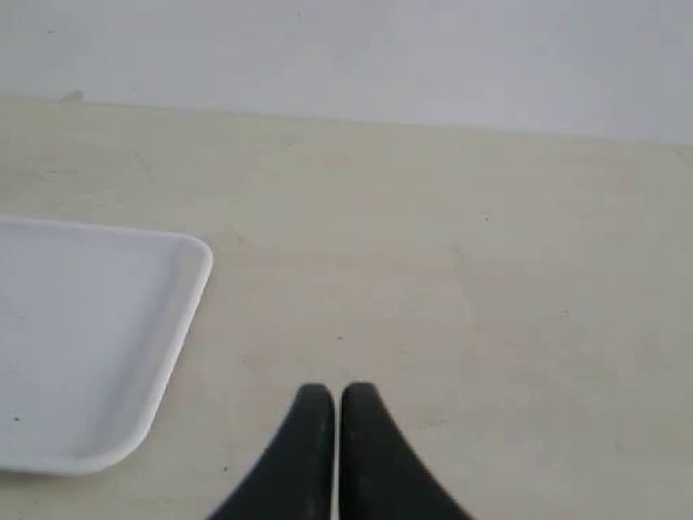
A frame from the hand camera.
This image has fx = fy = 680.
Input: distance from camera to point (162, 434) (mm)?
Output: 334 mm, roughly.
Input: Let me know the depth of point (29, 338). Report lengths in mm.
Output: That's 383 mm.
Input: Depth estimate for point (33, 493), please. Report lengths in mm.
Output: About 304 mm.
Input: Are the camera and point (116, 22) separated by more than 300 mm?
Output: yes
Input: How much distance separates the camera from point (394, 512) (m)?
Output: Around 0.077 m.
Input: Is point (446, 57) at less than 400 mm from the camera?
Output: no
